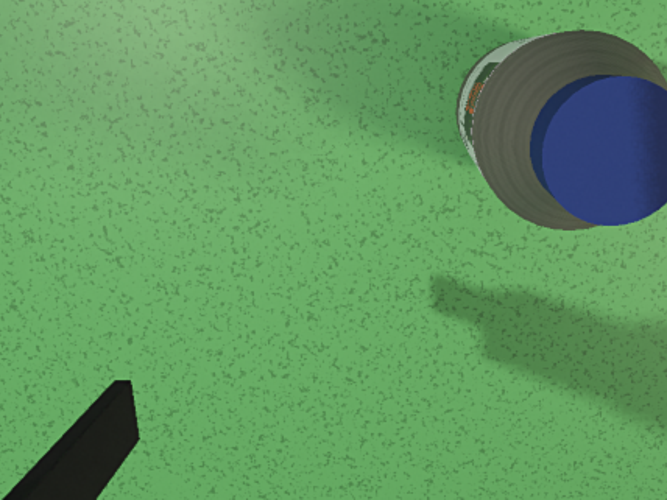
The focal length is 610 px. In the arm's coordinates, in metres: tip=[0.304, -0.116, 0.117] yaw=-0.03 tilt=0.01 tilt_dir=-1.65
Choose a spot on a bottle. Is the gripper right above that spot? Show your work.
Bottle: pixel (574, 130)
Spot straight below the gripper: (414, 229)
Error right in the image ≈ 0.032 m
Error up in the image ≈ 0.049 m
Image right, in the arm's axes = (cos(yaw), sin(yaw)) = (cos(-0.03), sin(-0.03)) = (1.000, -0.030)
Image up, in the arm's axes = (-sin(yaw), cos(yaw)) = (0.030, 1.000)
Move = error right · image right + error up · image up = 0.032 · (1.000, -0.030) + 0.049 · (0.030, 1.000) = (0.033, 0.048) m
New position = tip + move = (0.304, -0.116) + (0.033, 0.048) = (0.337, -0.068) m
Length of the move = √(0.033² + 0.048²) = 0.058 m
Lined up (within 0.02 m)? 0.058 ≥ 0.02, so no
